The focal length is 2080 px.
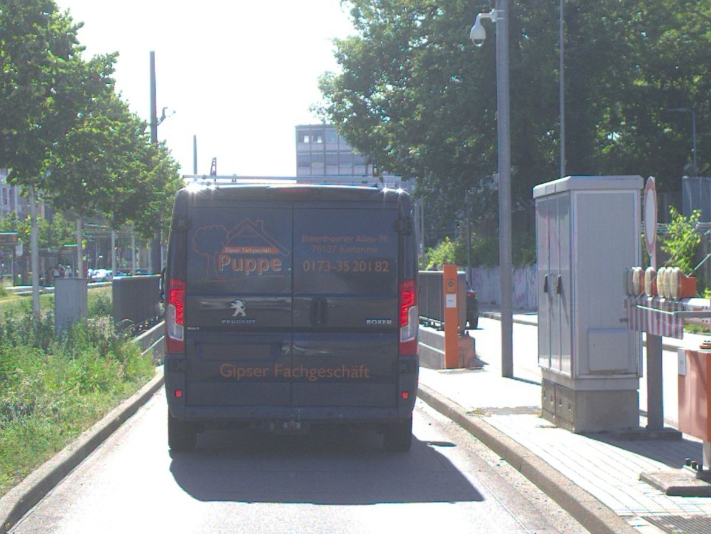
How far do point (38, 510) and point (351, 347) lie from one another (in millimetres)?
4110

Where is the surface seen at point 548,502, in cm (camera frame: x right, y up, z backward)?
(122, -147, -1310)

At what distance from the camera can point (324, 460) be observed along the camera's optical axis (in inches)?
625

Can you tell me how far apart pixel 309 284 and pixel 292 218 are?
519 mm

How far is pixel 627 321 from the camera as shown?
17.4 meters

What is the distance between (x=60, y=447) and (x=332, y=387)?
2120mm

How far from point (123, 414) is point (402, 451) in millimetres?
3533

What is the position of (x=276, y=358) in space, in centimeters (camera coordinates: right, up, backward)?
(-60, -69, -1573)

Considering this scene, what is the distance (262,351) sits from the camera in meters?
16.0

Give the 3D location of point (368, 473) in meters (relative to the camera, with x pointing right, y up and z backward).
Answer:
(0.09, -1.47, -14.88)

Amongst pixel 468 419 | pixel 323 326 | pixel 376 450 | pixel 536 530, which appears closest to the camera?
pixel 536 530

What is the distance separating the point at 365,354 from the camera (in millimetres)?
15878

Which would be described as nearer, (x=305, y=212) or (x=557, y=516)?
(x=557, y=516)

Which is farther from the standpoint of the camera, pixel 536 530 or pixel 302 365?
pixel 302 365

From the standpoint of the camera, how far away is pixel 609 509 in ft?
38.6

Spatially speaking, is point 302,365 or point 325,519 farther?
point 302,365

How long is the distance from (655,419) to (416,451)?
2240mm

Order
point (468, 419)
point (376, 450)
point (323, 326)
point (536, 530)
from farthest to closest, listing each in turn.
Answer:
point (468, 419)
point (376, 450)
point (323, 326)
point (536, 530)

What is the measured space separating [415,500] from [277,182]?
353cm

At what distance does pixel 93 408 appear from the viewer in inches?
736

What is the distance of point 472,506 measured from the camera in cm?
1294

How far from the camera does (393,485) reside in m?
14.2

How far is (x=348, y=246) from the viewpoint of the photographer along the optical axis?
1588 cm
